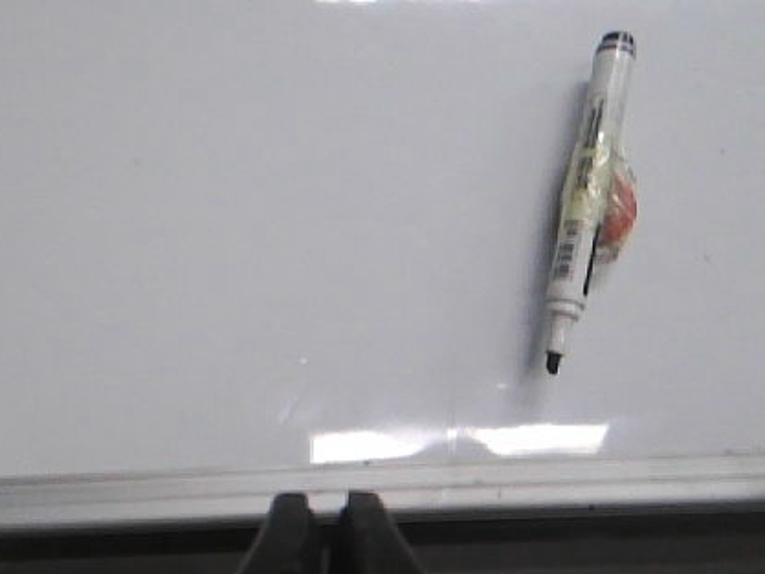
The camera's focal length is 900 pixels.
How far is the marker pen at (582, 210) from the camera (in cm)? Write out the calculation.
True size ≈ 13.4 cm
Endpoints: (546, 364), (626, 32)
Apparent size = √((626 − 546)² + (364 − 32)²) = 342 px
Depth = focal length × true size / apparent size = 900 × 13.4 / 342 = 35.3 cm
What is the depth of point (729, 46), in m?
0.38
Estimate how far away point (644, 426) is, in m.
0.34
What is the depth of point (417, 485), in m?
0.33
